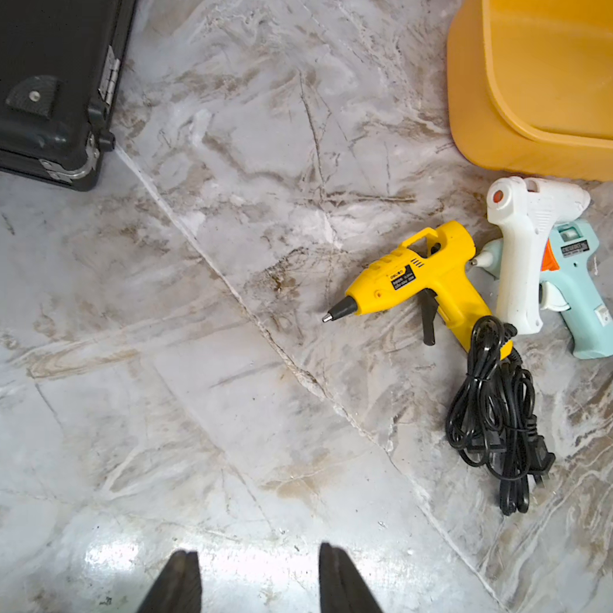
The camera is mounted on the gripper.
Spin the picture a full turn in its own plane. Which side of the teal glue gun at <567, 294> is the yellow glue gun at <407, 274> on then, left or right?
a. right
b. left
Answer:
b
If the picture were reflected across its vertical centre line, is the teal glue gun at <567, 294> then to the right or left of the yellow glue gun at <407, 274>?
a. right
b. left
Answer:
b
